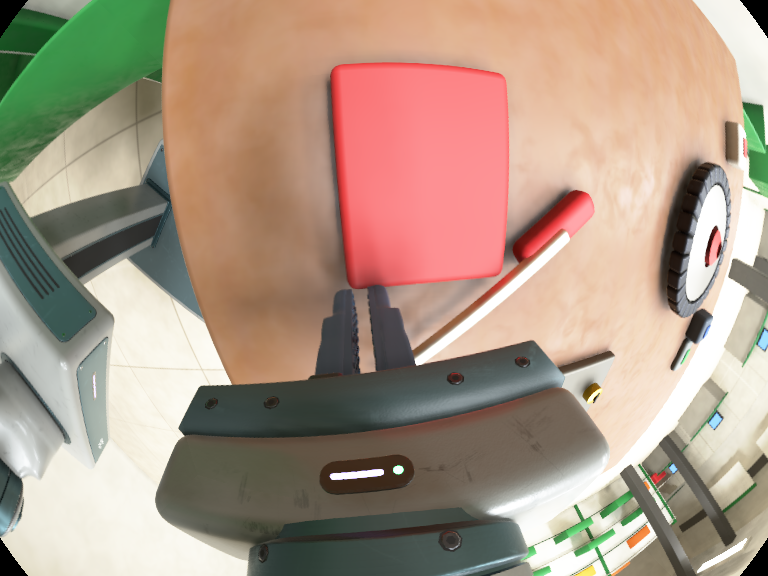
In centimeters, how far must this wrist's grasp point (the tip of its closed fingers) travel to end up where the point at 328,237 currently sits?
4.4

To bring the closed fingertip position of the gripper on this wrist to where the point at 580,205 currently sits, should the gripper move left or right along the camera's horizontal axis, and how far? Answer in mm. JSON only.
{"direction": "right", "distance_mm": 145}

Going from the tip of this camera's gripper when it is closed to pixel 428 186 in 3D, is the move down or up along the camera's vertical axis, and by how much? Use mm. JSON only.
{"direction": "up", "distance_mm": 62}

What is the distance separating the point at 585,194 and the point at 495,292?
0.10 meters

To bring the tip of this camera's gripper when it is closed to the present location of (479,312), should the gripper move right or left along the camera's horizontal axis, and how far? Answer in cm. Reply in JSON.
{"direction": "right", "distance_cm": 7.3}

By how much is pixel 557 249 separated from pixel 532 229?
0.073 feet

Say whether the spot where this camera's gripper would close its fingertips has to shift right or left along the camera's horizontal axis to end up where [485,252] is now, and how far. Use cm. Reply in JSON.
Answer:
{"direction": "right", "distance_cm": 7.4}

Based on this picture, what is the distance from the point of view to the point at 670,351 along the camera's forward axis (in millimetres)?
296

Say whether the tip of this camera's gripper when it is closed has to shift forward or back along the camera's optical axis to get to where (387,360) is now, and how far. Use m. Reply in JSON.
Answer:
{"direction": "back", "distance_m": 0.066}

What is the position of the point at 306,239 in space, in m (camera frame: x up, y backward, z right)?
(0.030, -0.162, -0.047)

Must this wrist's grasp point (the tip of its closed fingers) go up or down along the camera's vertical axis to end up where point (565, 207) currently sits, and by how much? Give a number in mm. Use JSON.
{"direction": "up", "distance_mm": 63}

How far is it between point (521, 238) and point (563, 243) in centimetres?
2.9

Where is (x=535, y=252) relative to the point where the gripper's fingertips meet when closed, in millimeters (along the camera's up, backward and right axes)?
(31, 6, 110)

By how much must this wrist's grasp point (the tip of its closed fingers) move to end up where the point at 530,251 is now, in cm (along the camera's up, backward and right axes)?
(3.2, 0.5, 10.7)

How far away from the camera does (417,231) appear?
0.489ft

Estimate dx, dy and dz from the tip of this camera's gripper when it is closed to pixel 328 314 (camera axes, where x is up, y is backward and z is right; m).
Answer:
(-0.010, -0.022, -0.025)

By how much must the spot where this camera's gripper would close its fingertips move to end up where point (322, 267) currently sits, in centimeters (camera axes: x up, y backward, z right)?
(2.1, -0.8, -2.6)

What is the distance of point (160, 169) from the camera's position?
21.93 inches

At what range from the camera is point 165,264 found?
67.7 centimetres

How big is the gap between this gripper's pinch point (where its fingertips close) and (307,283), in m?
0.04
